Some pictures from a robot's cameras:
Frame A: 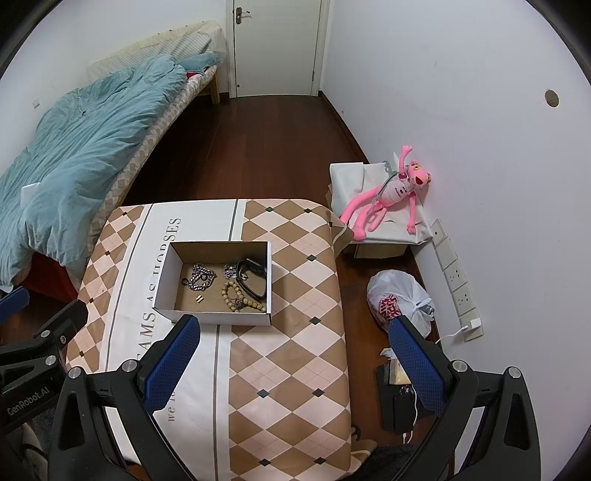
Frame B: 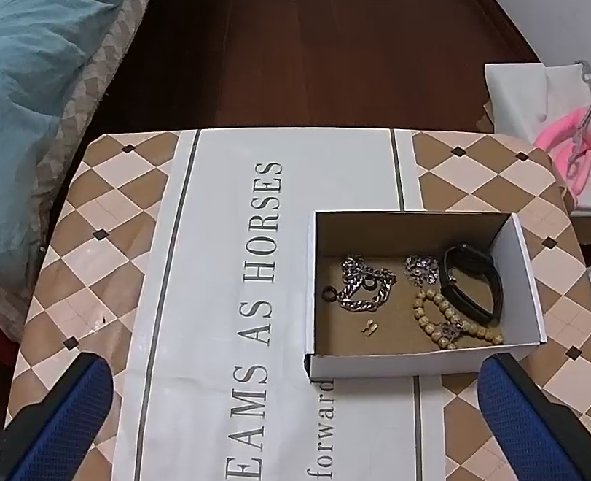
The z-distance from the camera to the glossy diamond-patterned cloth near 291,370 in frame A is 32.1 cm.
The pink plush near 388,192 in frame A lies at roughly 81.8 cm from the camera.
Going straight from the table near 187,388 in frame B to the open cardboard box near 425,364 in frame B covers 19.4 cm.
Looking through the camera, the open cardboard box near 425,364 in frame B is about 32.2 cm away.
